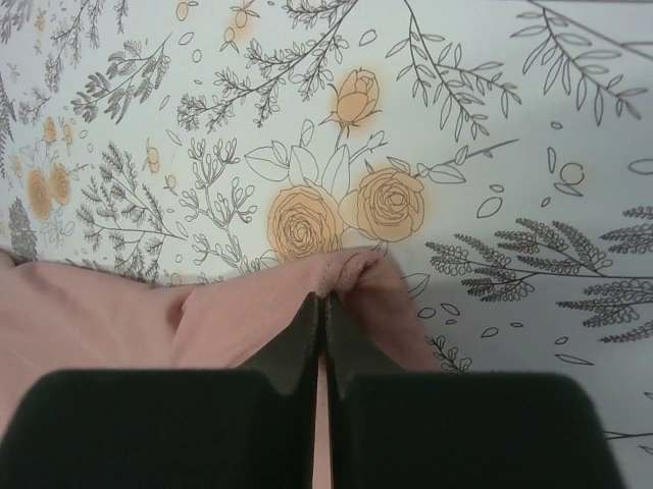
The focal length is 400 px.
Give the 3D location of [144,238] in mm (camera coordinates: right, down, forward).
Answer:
(-107, -6, 235)

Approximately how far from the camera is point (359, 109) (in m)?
0.142

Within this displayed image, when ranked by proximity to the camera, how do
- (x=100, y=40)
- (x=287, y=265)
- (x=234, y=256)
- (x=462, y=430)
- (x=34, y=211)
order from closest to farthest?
(x=462, y=430)
(x=287, y=265)
(x=234, y=256)
(x=100, y=40)
(x=34, y=211)

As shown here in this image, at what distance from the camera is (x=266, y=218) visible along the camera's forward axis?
17.6 cm

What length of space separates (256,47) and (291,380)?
0.143 metres

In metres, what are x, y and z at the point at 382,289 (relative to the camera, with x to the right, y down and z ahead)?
(0.020, 0.015, 0.144)

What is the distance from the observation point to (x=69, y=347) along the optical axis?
290 mm

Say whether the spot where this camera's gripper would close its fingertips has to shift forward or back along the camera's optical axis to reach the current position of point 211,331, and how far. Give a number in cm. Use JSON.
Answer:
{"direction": "forward", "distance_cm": 4.4}

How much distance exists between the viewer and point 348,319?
0.114m

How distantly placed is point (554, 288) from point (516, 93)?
0.057 meters

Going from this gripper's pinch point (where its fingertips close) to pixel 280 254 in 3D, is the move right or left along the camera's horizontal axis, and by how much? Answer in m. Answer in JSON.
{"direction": "left", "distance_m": 0.019}

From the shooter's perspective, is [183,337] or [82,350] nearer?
[183,337]

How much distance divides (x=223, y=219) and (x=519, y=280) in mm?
132

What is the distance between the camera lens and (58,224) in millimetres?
299

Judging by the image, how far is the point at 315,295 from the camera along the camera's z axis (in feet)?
0.458

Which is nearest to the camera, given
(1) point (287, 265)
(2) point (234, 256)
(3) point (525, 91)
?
(3) point (525, 91)

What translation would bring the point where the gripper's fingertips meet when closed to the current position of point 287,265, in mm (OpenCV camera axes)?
(-15, -12, 19)

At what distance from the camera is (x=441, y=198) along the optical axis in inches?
5.14

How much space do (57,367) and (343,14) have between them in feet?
1.077

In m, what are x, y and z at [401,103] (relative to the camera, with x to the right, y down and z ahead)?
(0.025, -0.049, 0.133)

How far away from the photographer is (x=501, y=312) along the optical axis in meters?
0.126

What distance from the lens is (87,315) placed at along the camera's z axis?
0.268 metres

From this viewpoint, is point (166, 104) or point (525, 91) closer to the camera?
point (525, 91)

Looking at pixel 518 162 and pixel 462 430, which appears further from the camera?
pixel 518 162

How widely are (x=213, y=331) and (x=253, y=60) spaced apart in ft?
0.407

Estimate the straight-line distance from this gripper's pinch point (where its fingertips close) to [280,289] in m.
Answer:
0.025

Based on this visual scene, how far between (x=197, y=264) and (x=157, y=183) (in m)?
0.051
